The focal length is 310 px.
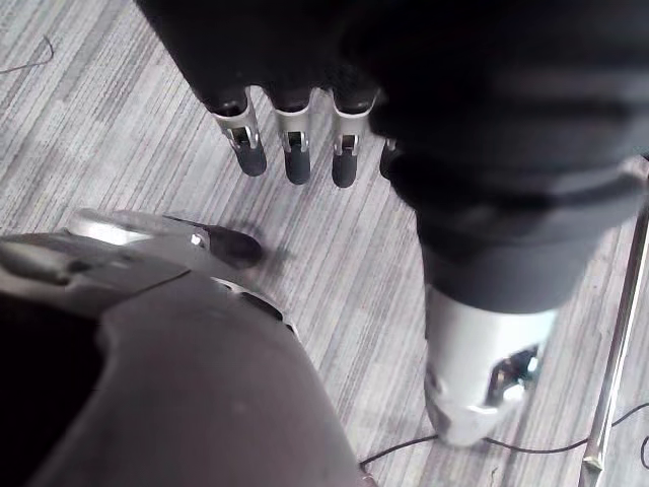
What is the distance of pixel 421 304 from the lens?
0.65 metres

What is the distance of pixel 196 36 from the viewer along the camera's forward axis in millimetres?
72

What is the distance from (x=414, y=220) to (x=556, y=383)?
0.53m

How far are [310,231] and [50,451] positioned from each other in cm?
52.9

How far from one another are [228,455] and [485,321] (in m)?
0.08

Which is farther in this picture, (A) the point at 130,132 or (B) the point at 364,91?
(A) the point at 130,132

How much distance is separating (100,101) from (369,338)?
2.066 ft

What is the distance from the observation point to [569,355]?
2.425ft

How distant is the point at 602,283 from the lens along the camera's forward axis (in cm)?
76.7

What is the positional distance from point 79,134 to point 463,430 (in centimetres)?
65.1

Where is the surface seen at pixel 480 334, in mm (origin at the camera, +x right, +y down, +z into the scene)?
(39, 21, 81)

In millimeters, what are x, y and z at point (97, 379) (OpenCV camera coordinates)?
(-66, 36, 86)

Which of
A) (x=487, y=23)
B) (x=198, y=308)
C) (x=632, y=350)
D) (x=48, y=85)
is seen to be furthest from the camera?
(x=632, y=350)

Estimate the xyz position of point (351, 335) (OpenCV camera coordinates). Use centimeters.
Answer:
(3.6, 16.3, 60.5)

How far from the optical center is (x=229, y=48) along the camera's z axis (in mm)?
75

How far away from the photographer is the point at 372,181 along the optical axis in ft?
2.04

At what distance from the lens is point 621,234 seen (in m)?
0.79

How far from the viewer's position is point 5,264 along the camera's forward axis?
0.397ft

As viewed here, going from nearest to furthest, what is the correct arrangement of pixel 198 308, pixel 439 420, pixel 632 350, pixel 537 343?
1. pixel 537 343
2. pixel 439 420
3. pixel 198 308
4. pixel 632 350

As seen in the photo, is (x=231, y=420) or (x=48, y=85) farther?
(x=48, y=85)

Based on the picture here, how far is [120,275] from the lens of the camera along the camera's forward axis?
14.2cm

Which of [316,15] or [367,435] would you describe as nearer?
[316,15]

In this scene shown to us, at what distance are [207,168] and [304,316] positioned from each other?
1.050ft
